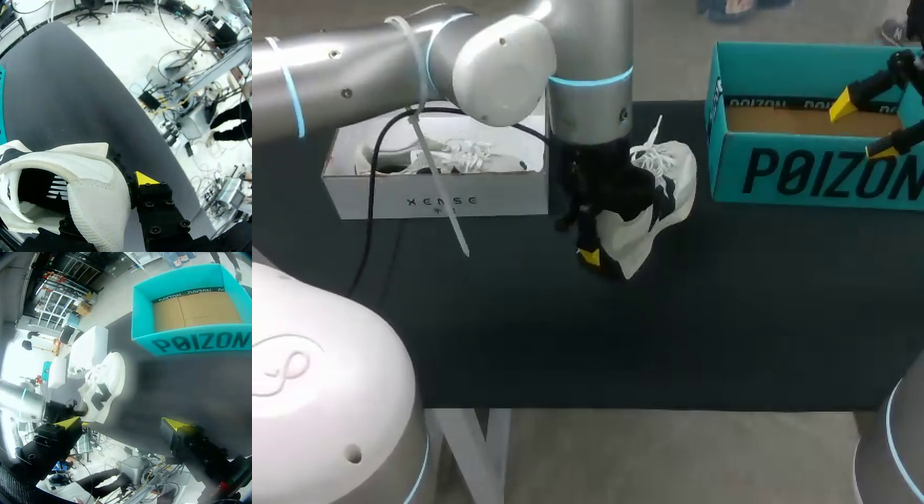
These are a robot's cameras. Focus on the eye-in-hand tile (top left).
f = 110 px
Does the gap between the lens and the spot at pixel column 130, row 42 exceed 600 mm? Yes
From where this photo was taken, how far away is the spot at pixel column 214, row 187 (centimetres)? The depth is 106.9 cm.
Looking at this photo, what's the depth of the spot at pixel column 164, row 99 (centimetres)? About 101.7 cm.
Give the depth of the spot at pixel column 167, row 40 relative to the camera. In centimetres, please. Roughly 150.1 cm from the viewpoint.
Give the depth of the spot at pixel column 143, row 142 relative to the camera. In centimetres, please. About 27.6 cm.
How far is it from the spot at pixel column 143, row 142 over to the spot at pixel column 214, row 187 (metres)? About 1.675 m.
